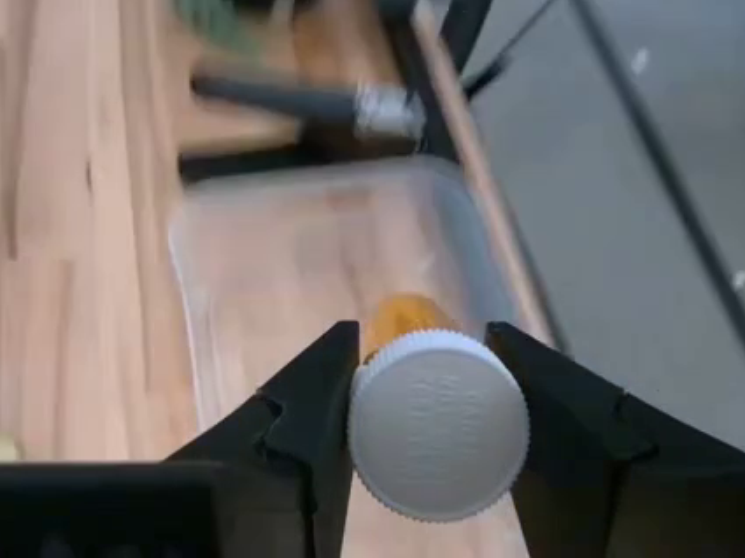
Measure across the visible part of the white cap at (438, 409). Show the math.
True size: about 2.7 cm
Edge pixels: (438, 330), (438, 520)
Apparent size = 520 - 330 = 190 px
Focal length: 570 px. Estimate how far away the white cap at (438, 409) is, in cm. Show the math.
Distance = focal length * true size / apparent size = 570 * 2.7 / 190 = 8.1 cm
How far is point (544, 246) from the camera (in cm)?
136.4
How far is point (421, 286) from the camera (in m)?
0.32
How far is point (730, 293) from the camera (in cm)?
139.4
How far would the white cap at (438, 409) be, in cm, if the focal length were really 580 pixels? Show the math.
Distance = focal length * true size / apparent size = 580 * 2.7 / 190 = 8.2 cm
